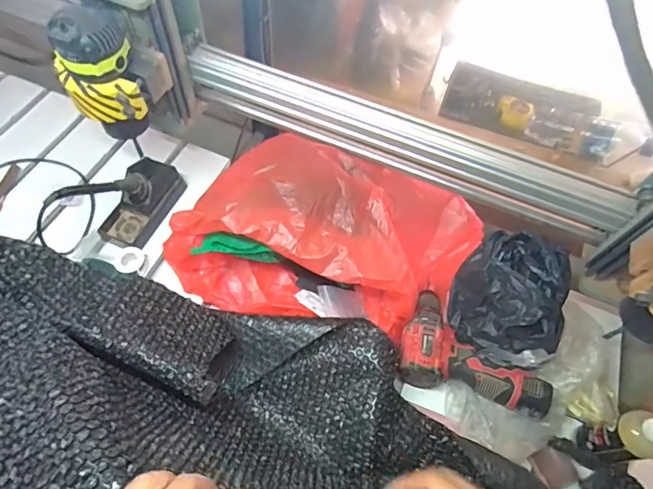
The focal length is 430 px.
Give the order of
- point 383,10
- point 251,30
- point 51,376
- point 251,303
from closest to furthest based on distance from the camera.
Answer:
point 51,376
point 251,303
point 251,30
point 383,10

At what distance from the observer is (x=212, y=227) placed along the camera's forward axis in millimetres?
567

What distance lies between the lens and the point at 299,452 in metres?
0.540

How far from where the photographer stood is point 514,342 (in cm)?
57.9

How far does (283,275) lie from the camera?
0.681m

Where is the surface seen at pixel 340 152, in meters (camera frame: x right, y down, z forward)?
(0.021, -0.139, 0.647)

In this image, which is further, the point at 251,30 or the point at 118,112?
the point at 251,30

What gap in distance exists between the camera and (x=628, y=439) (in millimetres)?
494

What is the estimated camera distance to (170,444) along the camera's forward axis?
42.6 centimetres

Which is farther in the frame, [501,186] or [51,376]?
[501,186]

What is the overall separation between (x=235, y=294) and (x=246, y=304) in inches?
1.18

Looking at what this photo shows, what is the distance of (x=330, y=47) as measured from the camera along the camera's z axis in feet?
3.066

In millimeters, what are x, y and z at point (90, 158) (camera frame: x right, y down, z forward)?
(-450, -164, 821)

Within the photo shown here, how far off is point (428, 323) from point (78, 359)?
0.432m

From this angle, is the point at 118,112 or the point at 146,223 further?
the point at 146,223

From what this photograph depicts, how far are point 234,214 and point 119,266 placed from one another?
0.781 ft

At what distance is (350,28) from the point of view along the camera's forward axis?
94.1 cm

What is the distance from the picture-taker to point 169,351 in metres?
0.501

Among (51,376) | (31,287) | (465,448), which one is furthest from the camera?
(31,287)

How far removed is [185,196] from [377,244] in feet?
1.250

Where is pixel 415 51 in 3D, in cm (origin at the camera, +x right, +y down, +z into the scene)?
(20.3, -44.4, 98.7)

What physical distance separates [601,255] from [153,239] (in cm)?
66.6

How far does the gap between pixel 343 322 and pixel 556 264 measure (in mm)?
284
